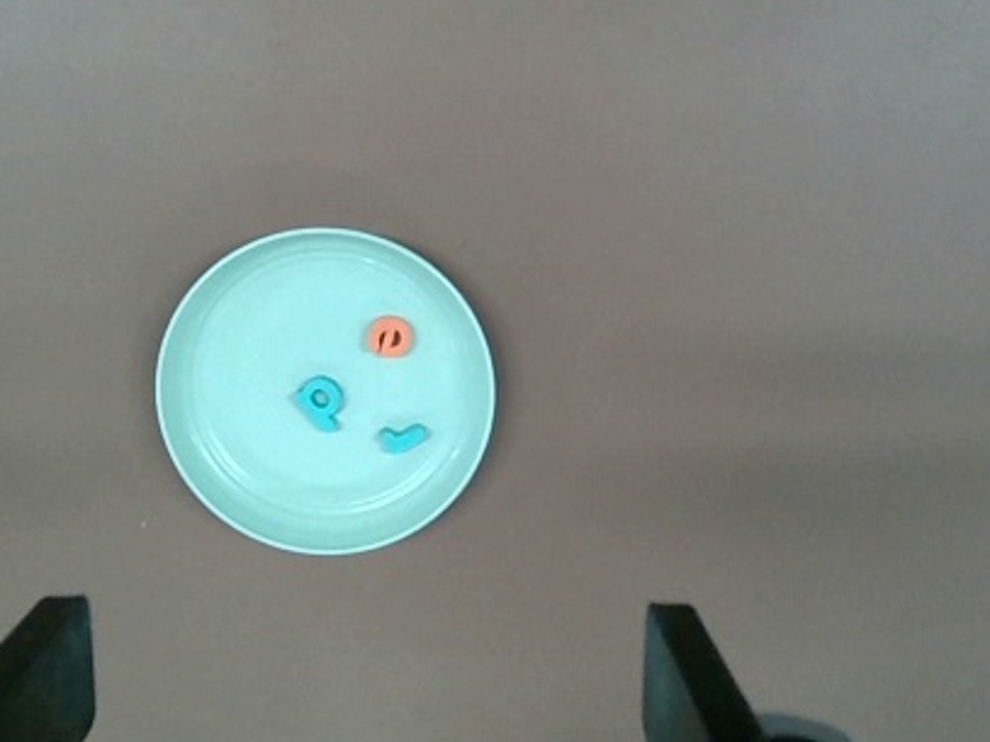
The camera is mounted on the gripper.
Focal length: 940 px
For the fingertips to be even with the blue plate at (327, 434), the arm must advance 407 mm.
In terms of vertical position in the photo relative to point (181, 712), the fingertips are further up.
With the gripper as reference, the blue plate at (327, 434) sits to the left.
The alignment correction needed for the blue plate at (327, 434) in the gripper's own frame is 54 mm left and 81 mm down.
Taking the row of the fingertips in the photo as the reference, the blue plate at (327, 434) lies above it.
